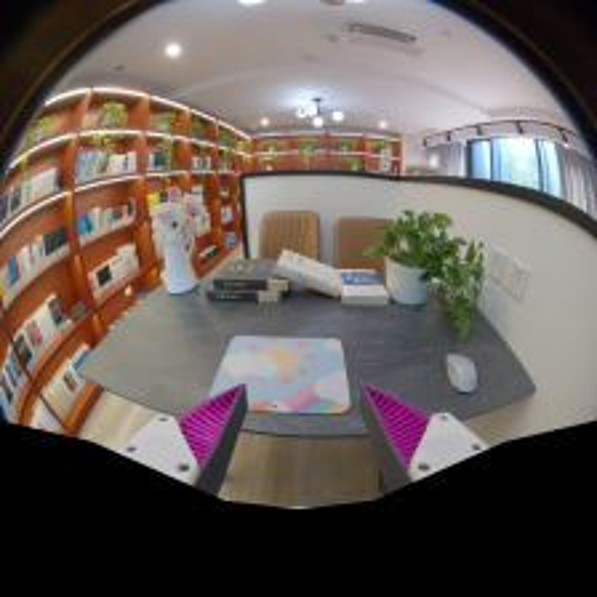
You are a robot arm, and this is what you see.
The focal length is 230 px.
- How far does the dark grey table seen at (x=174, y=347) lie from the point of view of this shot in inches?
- 20 in.
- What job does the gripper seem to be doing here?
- Probably tidying or arranging a desk.
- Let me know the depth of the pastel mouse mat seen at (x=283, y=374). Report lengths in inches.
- 17 in.
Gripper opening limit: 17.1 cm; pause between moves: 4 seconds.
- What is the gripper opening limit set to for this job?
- The gripper opening limit is set to 17.1 cm.
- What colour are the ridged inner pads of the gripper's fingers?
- The ridged pads are bright magenta purple.
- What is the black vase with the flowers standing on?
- The desk, but the vase is white.
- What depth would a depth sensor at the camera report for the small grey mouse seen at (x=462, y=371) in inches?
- 14 in.
